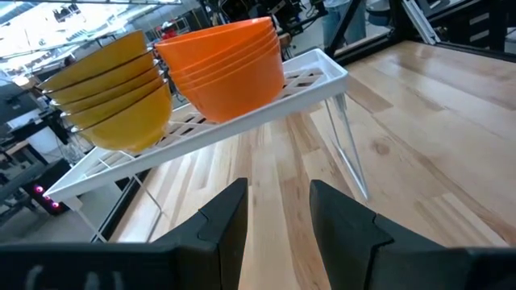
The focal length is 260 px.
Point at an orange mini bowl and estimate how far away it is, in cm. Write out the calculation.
Position in the image: (244, 89)
Edges: (199, 109), (282, 69)
Size in pixels = √((282 - 199)² + (109 - 69)²) = 92 px
Real size ≈ 9.4 cm
Depth = focal length · real size / size in pixels = 260 · 9.4 / 92 = 26.6 cm
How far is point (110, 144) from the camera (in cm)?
29.0
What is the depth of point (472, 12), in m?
0.683
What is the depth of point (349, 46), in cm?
77.2
